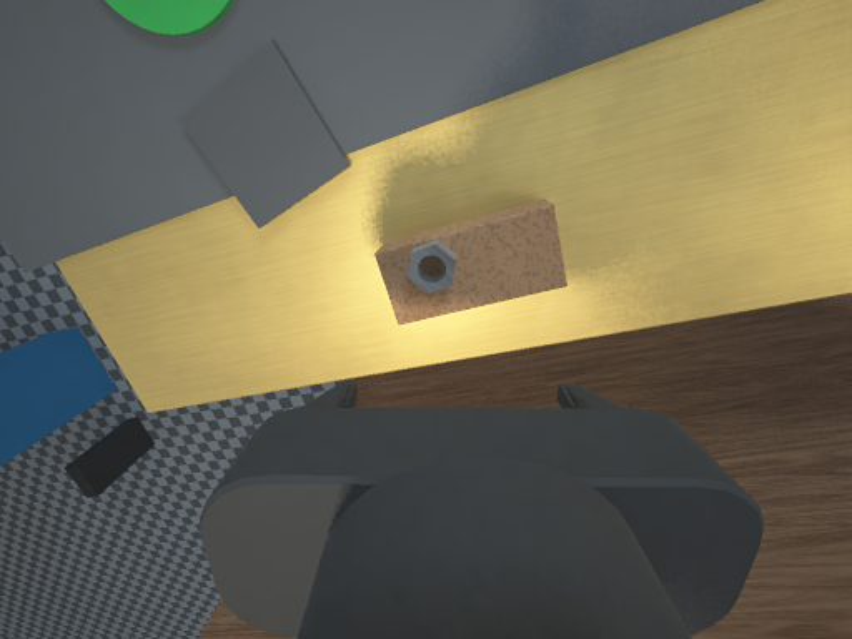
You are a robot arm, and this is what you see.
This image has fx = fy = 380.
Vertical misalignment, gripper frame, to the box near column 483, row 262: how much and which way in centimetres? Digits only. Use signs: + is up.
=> 3.9
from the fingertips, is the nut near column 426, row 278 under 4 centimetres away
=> No.
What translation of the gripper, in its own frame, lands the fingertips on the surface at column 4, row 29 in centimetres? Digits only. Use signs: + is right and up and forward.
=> -27.3, 17.1, 13.3
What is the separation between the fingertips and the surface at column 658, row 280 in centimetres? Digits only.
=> 17.9
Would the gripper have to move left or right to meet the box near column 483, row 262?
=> right
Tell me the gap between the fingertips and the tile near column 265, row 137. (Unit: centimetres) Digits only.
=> 19.8
